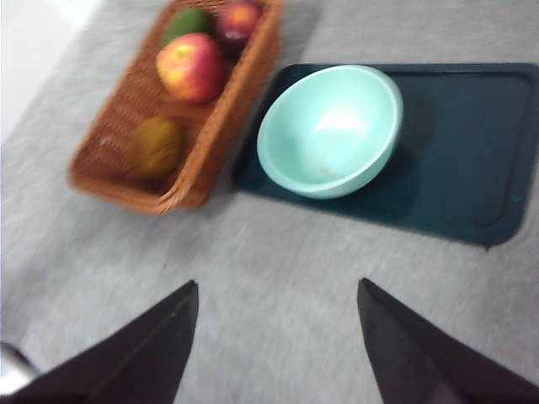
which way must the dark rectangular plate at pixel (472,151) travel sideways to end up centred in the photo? left
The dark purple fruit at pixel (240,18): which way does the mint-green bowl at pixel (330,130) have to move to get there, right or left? left
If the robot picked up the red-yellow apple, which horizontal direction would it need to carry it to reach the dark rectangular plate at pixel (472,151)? right
